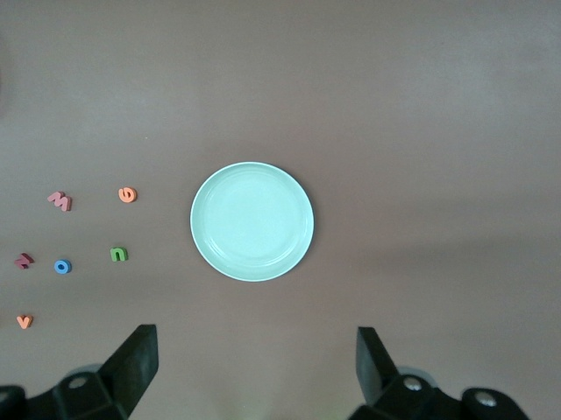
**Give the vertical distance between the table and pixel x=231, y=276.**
approximately 0.8 inches

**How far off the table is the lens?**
approximately 21.6 inches

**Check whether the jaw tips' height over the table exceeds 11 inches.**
yes

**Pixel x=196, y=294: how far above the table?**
approximately 0.0 inches

